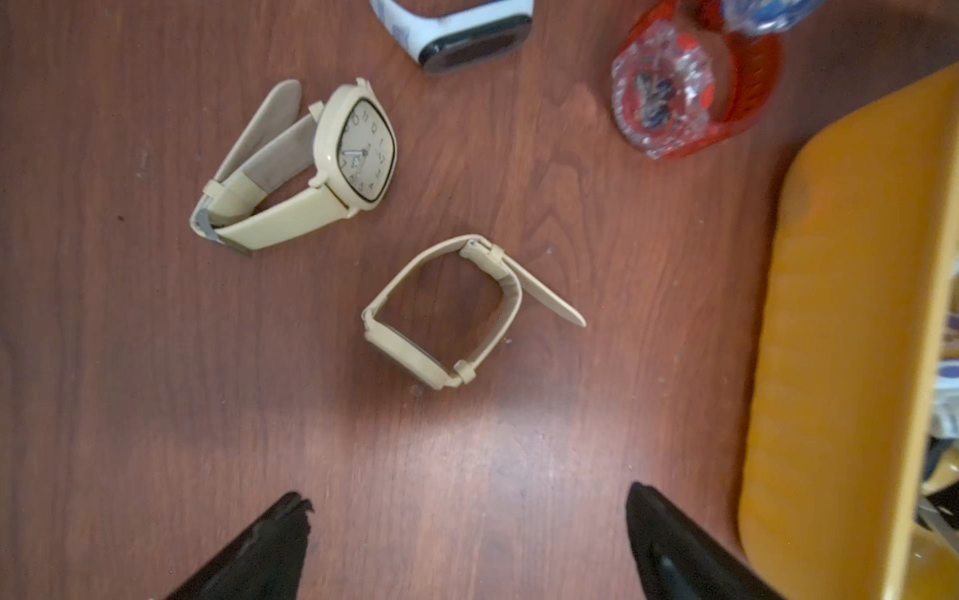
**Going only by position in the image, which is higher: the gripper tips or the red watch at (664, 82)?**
The red watch at (664, 82) is higher in the image.

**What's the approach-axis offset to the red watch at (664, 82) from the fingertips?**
80 mm more.

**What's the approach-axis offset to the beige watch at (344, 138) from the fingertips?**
56 mm more.

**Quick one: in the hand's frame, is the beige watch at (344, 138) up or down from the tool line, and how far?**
You'd move 84 mm up.

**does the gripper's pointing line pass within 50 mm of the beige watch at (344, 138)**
no

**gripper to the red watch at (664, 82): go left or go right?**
From what I can see, right.

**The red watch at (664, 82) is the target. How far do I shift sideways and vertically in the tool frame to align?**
It's 69 mm right and 100 mm up in the gripper's frame.

